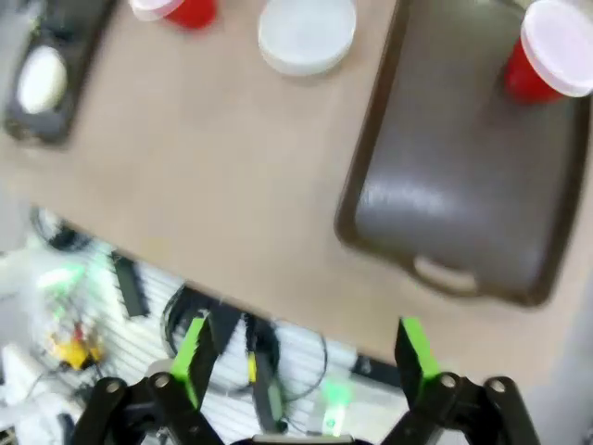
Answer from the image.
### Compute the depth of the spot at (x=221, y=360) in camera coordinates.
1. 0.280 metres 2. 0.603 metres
2

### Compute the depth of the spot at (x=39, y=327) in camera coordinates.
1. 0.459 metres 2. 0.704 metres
2

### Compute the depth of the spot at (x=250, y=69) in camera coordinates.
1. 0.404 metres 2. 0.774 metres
1

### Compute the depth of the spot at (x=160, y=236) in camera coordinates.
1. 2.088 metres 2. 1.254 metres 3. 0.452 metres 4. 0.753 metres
3

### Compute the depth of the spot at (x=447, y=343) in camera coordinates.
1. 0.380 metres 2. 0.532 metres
1

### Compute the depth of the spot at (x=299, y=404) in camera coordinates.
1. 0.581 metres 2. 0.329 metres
1

